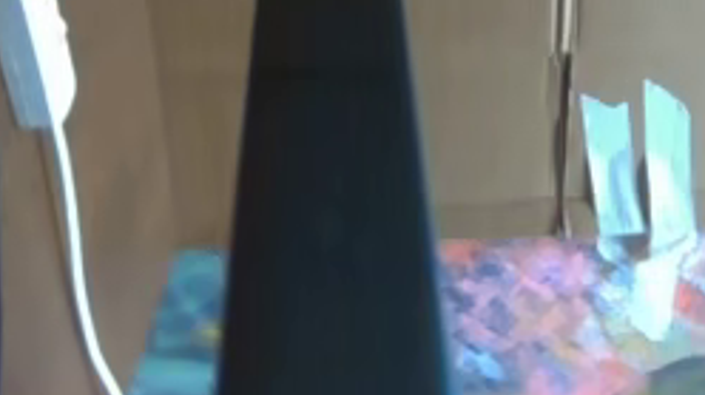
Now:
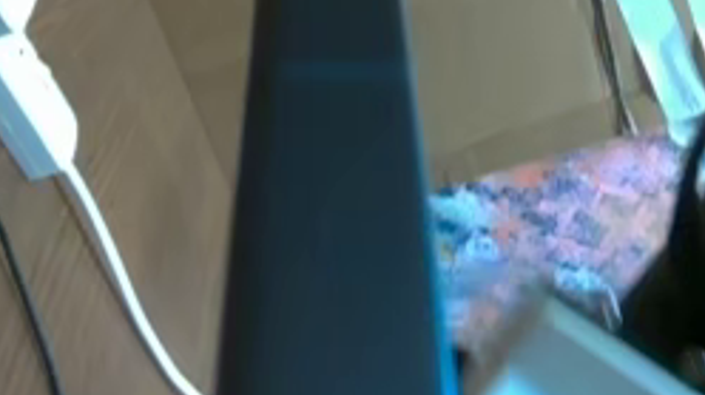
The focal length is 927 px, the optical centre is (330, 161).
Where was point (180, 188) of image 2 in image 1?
[135, 179]
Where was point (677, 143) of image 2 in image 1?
[603, 256]
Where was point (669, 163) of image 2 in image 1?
[589, 272]
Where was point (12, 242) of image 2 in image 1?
out of view
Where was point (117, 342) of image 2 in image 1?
[56, 308]
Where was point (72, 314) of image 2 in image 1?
[26, 267]
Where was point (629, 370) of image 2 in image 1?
moved
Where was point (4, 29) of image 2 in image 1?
out of view
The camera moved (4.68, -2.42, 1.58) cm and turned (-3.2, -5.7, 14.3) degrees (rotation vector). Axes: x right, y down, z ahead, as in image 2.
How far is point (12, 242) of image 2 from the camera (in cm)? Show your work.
Match in image 1: out of view, so can't triangulate
Estimated depth ≈ 52.6 cm
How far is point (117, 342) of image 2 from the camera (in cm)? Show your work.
Match in image 1: (56, 308)
Lens distortion: small
With the camera's turn undone = (56, 308) rotated by (3.2, 5.7, -14.3) degrees = (191, 303)
Parallax in x = 191 - 117 = 74 px
Pixels from centre = 191 - 330 = -139 px
Depth = (focal length × move right - pixels from centre × move ahead) / parallax = (927 × 4.68 - (-139) × 1.58) / 74 = (4338.36 - (-219.62)) / 74 = 4557.98 / 74 = 61.6 cm
